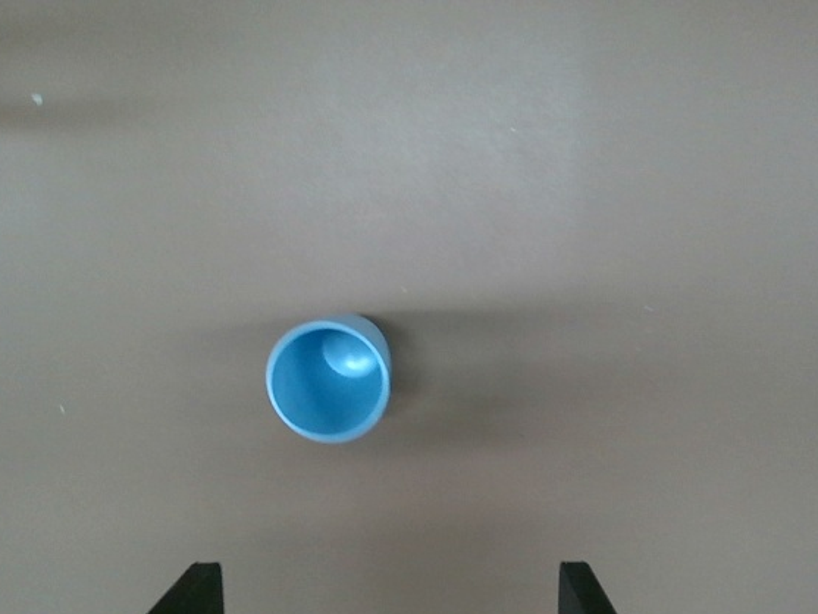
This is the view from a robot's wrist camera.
Give me the side offset to the blue cup near (328, 375), measured from the fingertips. [centimeters] No need to be exact. Tell me briefly. Just about 7 centimetres to the left.
Quick check: fingertips to the blue cup near (328, 375), along the approach axis, how far (centimeters)? No need to be exact. Tell me briefly. 30 centimetres more.
How should the TCP move vertically in its camera image, up or down, to point straight at the blue cup near (328, 375)? Tell me briefly. It's up.
